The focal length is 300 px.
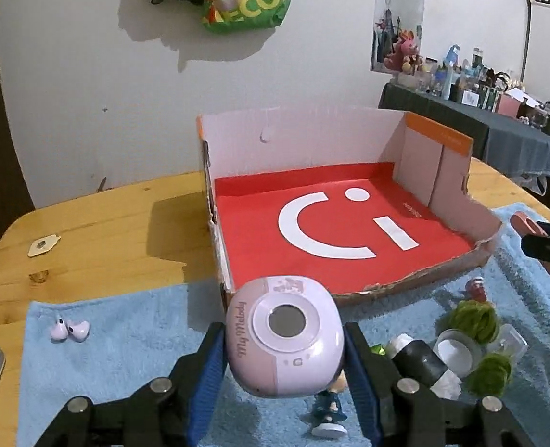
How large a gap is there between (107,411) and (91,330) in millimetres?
176

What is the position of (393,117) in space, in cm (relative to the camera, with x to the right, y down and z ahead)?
(16.1, -14.9, 36.5)

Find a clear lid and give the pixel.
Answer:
(454, 351)

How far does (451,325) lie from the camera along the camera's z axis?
0.637ft

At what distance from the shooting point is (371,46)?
46.55 inches

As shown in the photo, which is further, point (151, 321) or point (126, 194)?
point (126, 194)

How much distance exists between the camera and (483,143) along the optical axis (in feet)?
2.61

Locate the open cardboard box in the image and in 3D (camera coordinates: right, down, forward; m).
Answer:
(452,161), at (0.208, -0.078, 0.300)

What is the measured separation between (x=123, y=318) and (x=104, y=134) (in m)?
1.21

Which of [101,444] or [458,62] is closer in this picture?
[101,444]

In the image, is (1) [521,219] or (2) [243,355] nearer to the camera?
(2) [243,355]

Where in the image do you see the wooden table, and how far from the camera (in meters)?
(91, 234), 0.325 meters

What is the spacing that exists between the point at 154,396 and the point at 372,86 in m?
1.53

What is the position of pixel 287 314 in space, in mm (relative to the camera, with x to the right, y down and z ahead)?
(4, 33, 104)

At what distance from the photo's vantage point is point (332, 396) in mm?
152

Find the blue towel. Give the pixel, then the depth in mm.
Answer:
[115, 354], 185 mm

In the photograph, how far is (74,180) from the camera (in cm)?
118.6

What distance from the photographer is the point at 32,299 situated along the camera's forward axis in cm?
23.2

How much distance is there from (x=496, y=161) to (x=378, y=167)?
80.0 centimetres

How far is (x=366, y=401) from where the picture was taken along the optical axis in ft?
0.23

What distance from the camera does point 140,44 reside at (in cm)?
95.8
